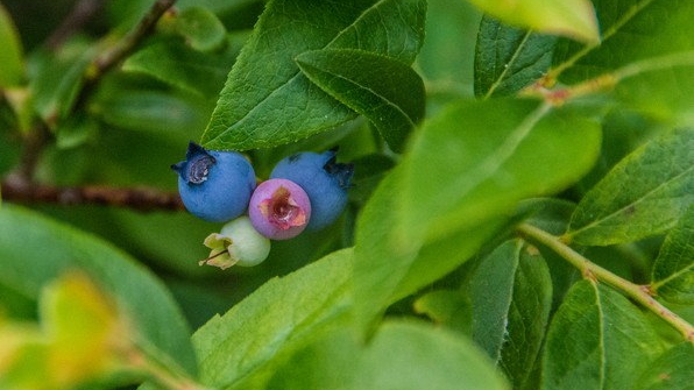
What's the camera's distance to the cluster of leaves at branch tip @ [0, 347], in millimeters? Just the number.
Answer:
111
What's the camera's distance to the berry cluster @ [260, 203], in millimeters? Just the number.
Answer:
155
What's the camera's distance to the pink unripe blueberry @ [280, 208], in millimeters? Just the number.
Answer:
155
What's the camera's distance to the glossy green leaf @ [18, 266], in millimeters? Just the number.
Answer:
123
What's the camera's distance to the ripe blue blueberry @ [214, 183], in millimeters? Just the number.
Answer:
155
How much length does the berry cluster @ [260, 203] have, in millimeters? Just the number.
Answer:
17
